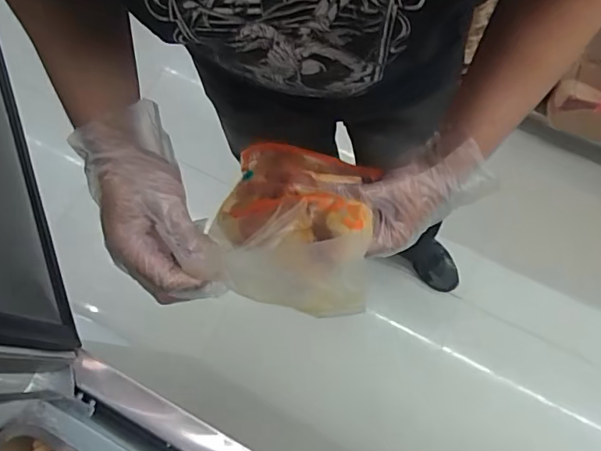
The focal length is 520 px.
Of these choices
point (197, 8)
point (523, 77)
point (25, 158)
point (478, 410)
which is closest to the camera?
point (197, 8)

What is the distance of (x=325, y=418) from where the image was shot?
1747 mm

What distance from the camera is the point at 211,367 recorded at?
5.106 ft

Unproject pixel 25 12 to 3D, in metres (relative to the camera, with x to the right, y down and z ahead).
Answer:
(-0.257, -0.200, 0.485)

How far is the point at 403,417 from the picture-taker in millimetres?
1845

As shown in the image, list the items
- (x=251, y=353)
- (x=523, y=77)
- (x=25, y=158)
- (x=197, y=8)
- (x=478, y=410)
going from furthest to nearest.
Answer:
(x=478, y=410), (x=251, y=353), (x=25, y=158), (x=523, y=77), (x=197, y=8)

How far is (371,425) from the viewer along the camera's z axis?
1.799 m

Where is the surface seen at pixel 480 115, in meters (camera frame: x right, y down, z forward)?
(0.177, -0.108, 0.510)

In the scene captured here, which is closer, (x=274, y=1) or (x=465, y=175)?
(x=274, y=1)

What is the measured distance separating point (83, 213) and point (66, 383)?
855 millimetres

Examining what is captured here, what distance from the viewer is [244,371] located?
1.652m

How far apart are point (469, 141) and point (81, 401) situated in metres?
0.523

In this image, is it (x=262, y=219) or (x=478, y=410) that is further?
(x=478, y=410)

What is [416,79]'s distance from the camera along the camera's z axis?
0.677 m

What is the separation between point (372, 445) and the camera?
1.745m

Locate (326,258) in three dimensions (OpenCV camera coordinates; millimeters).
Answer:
(24, 30, 471)

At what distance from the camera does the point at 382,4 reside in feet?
1.214

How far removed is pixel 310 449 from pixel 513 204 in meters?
1.082

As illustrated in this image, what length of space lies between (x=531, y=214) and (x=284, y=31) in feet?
5.226

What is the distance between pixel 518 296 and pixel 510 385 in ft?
1.246

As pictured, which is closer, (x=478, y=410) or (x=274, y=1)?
(x=274, y=1)

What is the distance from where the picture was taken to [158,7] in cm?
37.0

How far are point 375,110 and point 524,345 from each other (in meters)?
1.415
